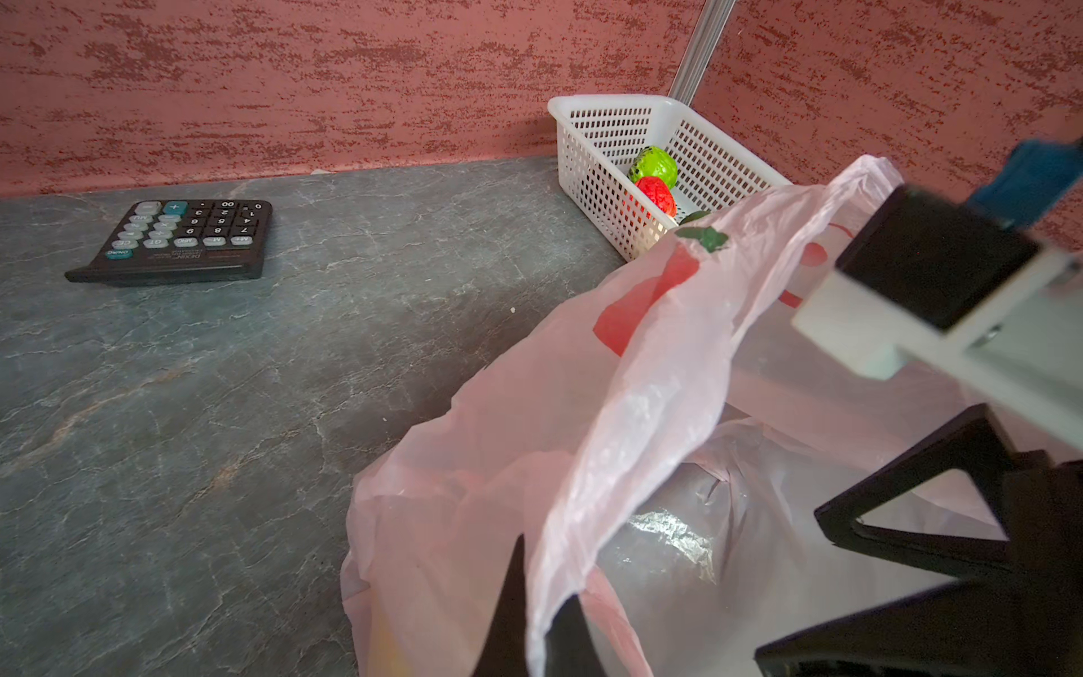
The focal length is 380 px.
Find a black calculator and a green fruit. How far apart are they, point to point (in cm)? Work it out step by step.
Black calculator: pixel (178, 241), depth ≈ 34.7 cm
Green fruit: pixel (652, 163), depth ≈ 55.9 cm
Offset across the image ≈ 51.9 cm
Depth offset = 55.9 − 34.7 = 21.2 cm
Total distance = √(offset across the image² + depth offset²) = √(51.9² + 21.2²) = 56.1 cm
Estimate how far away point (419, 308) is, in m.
0.394
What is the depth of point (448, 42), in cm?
48.0
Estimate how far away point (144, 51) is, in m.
0.363
